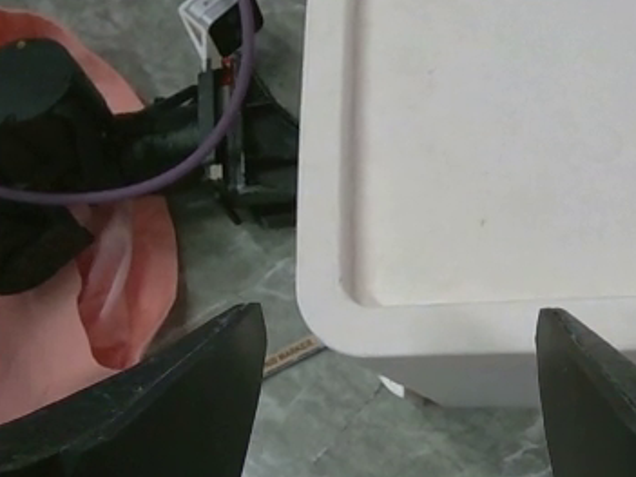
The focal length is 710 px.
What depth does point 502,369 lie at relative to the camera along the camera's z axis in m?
0.238

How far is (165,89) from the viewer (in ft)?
1.868

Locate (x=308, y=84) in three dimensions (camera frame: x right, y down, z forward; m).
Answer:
(-0.003, -0.053, 0.246)

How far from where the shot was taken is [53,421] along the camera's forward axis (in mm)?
91

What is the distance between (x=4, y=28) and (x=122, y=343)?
0.782 feet

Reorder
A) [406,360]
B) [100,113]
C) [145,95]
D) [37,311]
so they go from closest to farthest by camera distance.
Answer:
[406,360]
[100,113]
[37,311]
[145,95]

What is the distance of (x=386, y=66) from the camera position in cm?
24.9

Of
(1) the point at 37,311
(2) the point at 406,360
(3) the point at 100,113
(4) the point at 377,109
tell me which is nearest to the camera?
(2) the point at 406,360

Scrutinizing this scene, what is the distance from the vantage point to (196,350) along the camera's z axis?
11.8cm

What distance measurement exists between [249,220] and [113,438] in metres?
0.412

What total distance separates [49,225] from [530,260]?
0.329 meters

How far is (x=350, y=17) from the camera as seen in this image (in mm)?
253

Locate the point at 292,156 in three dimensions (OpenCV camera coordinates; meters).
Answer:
(-0.015, -0.051, 0.453)

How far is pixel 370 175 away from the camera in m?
0.240

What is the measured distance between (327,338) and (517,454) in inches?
10.26

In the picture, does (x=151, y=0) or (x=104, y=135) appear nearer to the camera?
(x=104, y=135)

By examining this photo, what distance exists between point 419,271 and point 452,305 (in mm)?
23

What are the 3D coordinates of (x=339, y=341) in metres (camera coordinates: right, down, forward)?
(0.007, 0.030, 0.213)

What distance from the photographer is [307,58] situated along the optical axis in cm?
25.0

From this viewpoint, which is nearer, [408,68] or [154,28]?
[408,68]

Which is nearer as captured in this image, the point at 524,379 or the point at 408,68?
the point at 408,68

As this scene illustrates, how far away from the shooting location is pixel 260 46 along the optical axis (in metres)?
0.558

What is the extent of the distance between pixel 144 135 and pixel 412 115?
0.263 m
